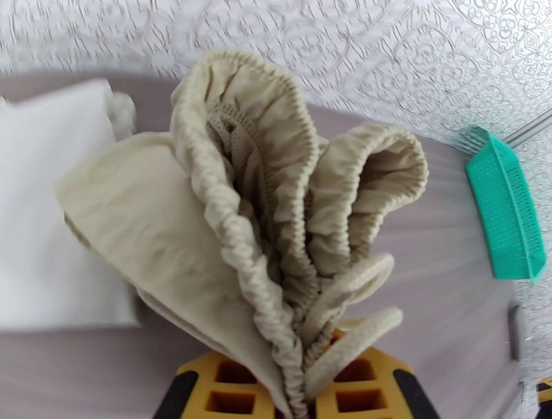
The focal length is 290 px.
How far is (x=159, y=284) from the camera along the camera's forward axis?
0.064m

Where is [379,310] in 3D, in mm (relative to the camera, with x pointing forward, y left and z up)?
(322, -114, -128)

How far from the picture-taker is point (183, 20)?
0.236m

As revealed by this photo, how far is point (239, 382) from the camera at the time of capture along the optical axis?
0.223 feet

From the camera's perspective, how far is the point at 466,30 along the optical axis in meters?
0.280

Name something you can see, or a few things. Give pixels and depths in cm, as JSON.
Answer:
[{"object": "white shirt", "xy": [48, 228], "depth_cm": 15.3}]

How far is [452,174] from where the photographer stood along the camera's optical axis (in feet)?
1.880

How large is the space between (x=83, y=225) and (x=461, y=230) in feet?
2.003

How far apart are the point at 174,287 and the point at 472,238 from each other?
25.05 inches

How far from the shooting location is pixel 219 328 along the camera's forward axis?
0.063m

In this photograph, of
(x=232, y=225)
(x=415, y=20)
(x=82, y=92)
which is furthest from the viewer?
(x=415, y=20)

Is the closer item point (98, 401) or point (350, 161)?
point (350, 161)

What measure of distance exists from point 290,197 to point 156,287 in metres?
0.039

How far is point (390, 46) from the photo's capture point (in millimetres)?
315

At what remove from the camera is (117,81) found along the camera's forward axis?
0.265 m

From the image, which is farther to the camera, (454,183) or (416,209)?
(454,183)

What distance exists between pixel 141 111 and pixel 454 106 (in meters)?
0.522

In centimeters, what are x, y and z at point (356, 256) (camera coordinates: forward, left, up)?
(7.3, -1.8, -1.3)
